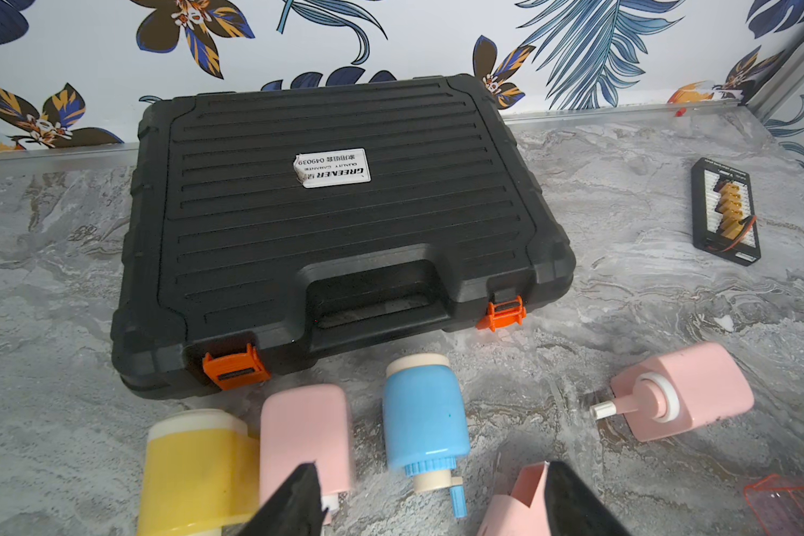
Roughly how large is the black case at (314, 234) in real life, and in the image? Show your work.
Actual size ≈ 35.5 cm
Edge pixels: (122, 251), (553, 215)
Apparent size = √((553 − 122)² + (251 − 215)²) = 433 px
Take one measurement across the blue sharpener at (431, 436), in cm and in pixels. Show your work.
Actual size ≈ 5.5 cm
Edge pixels: (385, 441), (468, 433)
Apparent size = √((468 − 385)² + (441 − 433)²) = 83 px
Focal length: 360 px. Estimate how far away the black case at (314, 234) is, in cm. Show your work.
Distance from the camera = focal length × actual size / apparent size = 360 × 35.5 / 433 = 29.5 cm
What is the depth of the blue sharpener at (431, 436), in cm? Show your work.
Distance from the camera = focal length × actual size / apparent size = 360 × 5.5 / 83 = 23.9 cm
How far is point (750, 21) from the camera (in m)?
0.525
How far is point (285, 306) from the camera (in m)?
0.263
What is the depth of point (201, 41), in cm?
38.0
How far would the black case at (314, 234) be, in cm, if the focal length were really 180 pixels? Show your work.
Distance from the camera = focal length × actual size / apparent size = 180 × 35.5 / 433 = 14.8 cm
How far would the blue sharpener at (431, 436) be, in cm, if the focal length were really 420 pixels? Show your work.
Distance from the camera = focal length × actual size / apparent size = 420 × 5.5 / 83 = 27.8 cm
